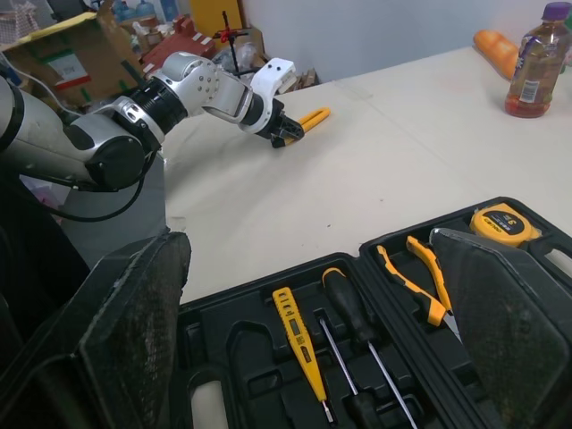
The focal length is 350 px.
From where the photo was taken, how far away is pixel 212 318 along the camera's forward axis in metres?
0.33

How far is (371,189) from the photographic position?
0.47 m

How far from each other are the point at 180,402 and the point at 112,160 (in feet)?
0.83

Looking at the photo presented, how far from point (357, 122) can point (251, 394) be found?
48.0cm

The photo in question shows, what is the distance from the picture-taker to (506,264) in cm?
7.0

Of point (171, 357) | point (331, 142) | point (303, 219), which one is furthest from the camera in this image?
point (331, 142)

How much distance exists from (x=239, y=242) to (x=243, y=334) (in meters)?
0.14

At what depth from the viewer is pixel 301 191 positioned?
1.611ft

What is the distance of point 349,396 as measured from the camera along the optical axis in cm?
26.0

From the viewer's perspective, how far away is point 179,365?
29.5 cm

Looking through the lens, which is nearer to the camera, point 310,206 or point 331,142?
point 310,206

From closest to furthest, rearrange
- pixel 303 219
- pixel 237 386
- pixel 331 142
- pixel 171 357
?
1. pixel 171 357
2. pixel 237 386
3. pixel 303 219
4. pixel 331 142

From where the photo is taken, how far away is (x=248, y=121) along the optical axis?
0.52 m

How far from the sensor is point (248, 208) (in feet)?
1.58

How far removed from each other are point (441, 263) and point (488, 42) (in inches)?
33.65

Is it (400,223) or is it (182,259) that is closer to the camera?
(182,259)

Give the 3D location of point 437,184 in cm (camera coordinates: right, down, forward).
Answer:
(20.2, -3.9, 46.2)

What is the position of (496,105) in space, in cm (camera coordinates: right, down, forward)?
(36.8, -18.8, 60.2)

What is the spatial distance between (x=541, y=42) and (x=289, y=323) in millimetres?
532

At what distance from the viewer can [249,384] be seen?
11.36 inches

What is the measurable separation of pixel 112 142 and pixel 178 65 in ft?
0.41

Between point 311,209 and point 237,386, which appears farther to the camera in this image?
point 311,209

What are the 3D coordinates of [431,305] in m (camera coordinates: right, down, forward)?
(0.124, 0.077, 0.295)
